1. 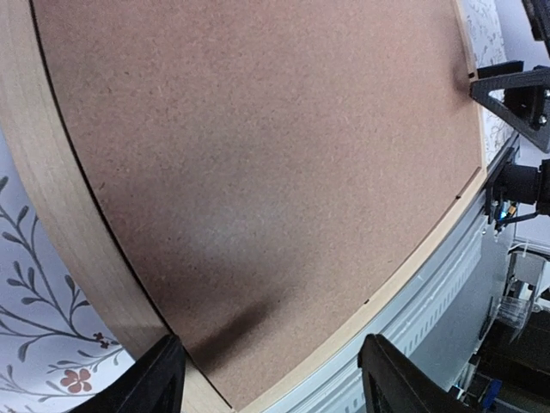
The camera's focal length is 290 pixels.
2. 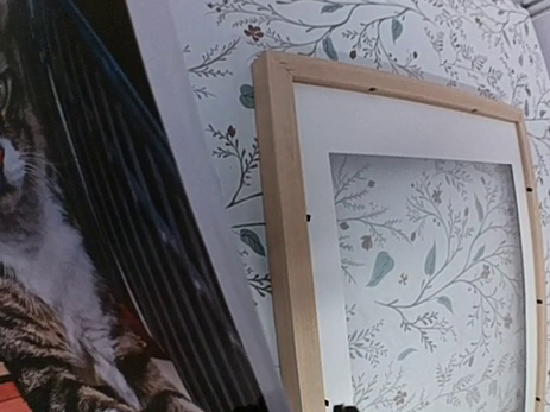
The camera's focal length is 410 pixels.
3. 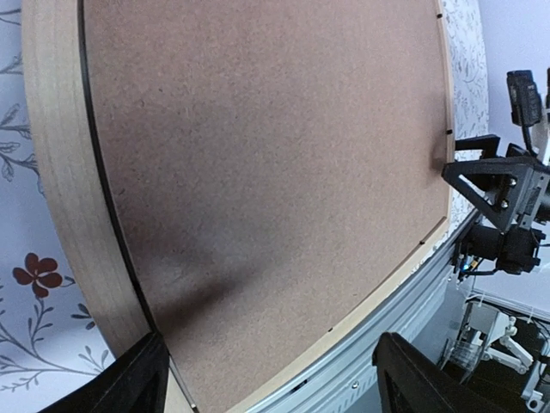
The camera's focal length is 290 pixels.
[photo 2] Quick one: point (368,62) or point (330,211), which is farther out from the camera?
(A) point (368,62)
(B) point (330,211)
A
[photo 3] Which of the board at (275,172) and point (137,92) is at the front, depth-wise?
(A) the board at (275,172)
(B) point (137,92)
B
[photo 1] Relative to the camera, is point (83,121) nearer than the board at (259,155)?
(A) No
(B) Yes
B
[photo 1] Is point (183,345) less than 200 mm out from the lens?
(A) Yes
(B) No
A
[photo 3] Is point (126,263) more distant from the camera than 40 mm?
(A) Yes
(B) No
A
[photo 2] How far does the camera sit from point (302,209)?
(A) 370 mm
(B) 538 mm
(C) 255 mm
C
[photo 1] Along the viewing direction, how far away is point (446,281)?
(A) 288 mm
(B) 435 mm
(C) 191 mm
A
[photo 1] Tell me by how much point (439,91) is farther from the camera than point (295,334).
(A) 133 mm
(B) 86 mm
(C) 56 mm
C
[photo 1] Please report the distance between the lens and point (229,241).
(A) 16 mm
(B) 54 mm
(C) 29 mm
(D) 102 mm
D
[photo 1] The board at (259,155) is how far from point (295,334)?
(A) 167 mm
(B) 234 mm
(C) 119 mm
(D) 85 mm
D
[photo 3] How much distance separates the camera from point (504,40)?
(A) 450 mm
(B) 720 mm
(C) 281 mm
A
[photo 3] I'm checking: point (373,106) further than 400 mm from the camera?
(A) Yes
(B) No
B
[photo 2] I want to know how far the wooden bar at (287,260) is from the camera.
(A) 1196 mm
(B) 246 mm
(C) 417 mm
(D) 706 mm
B
